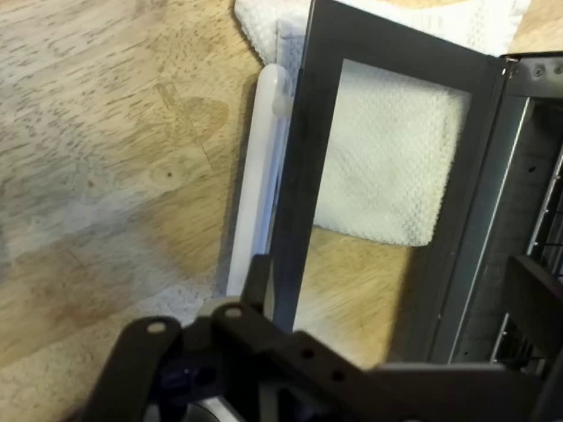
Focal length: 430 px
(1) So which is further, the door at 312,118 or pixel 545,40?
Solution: pixel 545,40
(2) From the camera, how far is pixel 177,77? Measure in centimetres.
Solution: 27.2
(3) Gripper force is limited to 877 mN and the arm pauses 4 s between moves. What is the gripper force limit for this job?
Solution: The gripper force limit is 877 mN.
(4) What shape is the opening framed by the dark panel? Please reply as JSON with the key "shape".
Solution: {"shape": "rectangular"}
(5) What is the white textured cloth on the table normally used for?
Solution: Wiping or drying things
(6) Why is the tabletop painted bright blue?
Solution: It isn't blue; it's light brown wood.
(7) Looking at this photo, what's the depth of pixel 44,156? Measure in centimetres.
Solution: 26.3
